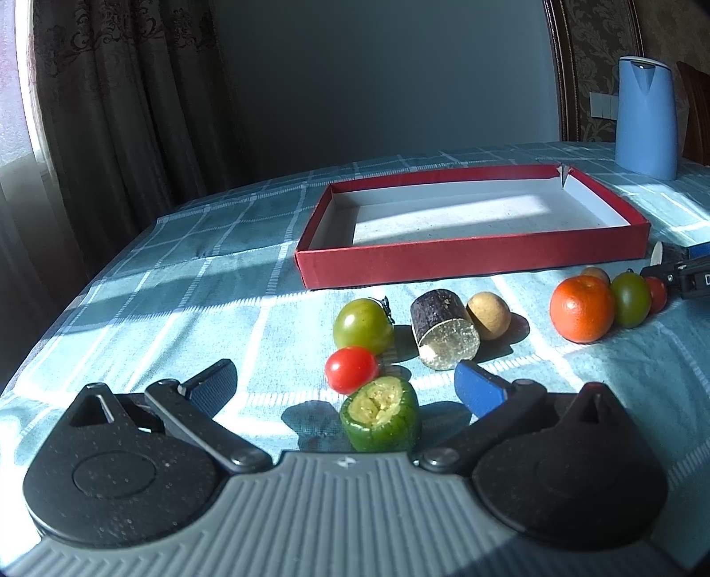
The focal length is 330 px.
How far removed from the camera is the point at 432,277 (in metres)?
0.24

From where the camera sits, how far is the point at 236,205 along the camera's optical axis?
1.758 ft

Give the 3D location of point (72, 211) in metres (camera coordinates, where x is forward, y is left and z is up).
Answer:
(0.577, 0.652, 0.167)

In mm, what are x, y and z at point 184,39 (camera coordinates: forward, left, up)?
(860, 589, 880)

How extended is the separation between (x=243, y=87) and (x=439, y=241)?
1.27 meters

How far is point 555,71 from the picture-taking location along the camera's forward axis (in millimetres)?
766

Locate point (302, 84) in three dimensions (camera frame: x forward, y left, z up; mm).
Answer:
(1089, 163, 741)

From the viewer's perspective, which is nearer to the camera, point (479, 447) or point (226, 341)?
point (479, 447)

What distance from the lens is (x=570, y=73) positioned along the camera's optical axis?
73.6cm

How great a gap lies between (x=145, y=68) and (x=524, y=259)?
1095 mm

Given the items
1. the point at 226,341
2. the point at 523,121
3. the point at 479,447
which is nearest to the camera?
the point at 479,447

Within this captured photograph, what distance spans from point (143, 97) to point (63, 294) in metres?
0.60

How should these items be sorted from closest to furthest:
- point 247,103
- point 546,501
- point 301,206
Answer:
point 546,501 → point 301,206 → point 247,103

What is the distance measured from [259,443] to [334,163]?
3.986 feet

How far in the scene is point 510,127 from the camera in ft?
3.25

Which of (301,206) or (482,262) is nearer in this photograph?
(482,262)

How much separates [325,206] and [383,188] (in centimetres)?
8.5

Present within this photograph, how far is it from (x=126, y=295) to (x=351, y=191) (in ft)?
0.99

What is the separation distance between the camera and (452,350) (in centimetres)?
16.6

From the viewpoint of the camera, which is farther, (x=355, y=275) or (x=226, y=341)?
(x=355, y=275)

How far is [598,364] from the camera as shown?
0.14 meters

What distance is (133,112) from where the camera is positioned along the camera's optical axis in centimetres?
66.5

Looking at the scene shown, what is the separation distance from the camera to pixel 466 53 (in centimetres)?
88.9
